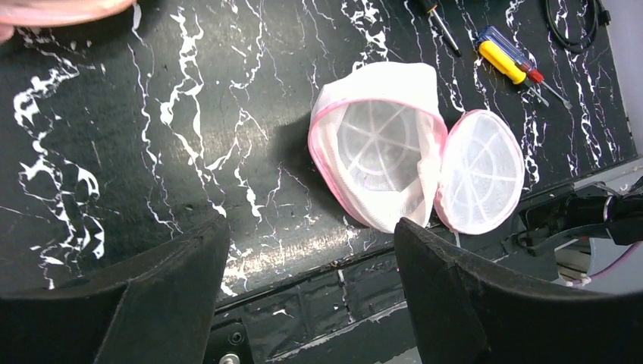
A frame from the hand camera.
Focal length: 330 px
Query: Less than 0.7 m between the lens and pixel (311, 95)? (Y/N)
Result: Y
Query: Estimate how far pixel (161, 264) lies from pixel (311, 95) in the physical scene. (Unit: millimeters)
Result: 299 mm
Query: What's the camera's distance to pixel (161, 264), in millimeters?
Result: 90 mm
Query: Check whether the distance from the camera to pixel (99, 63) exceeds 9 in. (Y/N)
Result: Y
